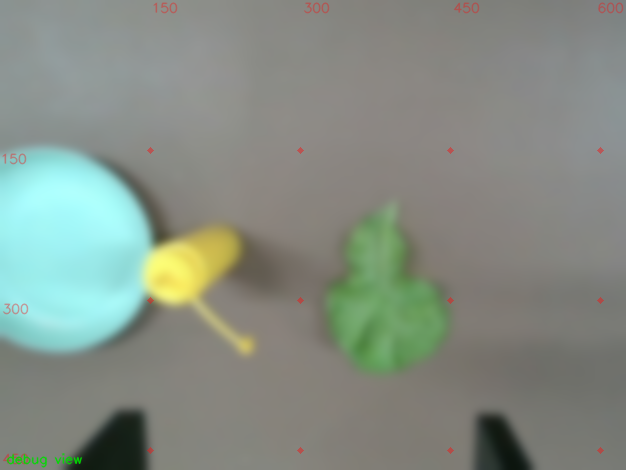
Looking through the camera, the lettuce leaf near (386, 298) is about twenty-two inches away.
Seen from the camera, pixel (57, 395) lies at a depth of twenty-four inches.
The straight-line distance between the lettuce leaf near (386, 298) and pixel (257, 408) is seven inches.
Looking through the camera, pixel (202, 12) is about twenty-one inches away.
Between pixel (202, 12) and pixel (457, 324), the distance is fifteen inches.
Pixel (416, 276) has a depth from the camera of twenty-two inches.
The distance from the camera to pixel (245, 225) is twenty-two inches.
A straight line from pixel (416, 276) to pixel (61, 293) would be fourteen inches long.
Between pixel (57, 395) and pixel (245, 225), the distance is eleven inches.
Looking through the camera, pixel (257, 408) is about twenty-three inches away.
